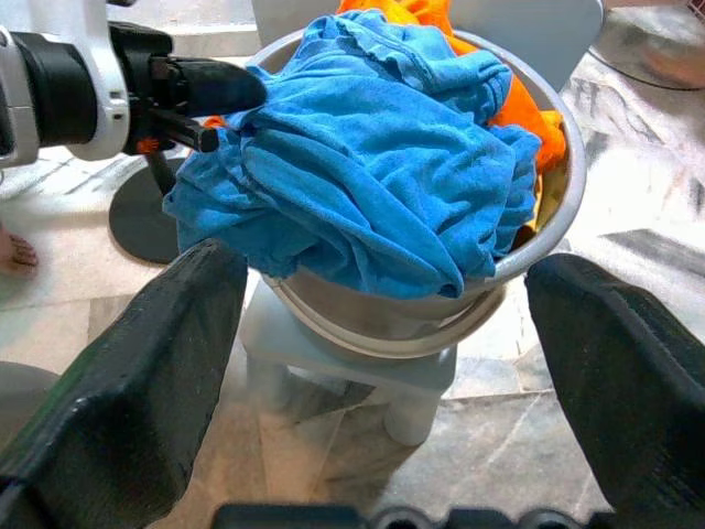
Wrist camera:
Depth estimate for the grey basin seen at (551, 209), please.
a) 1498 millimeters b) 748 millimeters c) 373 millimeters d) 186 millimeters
c
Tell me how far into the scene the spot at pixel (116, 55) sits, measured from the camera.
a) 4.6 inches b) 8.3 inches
b
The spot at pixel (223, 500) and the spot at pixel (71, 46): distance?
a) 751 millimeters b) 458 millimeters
a
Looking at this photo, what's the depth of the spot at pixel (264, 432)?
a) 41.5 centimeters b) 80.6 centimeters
b
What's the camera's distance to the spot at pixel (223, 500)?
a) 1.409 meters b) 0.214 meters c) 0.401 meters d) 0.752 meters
d
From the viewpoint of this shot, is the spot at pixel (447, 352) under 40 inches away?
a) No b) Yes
b
